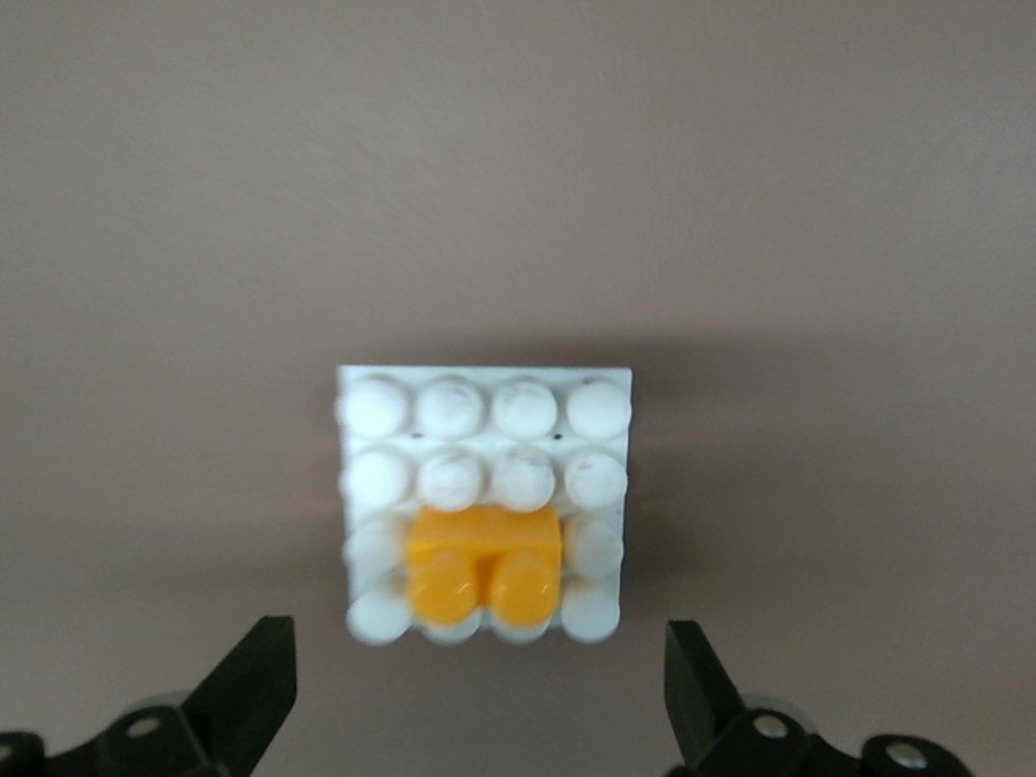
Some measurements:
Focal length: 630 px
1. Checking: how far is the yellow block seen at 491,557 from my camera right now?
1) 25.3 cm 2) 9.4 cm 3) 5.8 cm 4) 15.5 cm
1)
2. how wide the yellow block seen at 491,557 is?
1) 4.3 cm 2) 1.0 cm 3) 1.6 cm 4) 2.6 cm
1)
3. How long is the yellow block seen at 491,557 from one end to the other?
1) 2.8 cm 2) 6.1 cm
2)
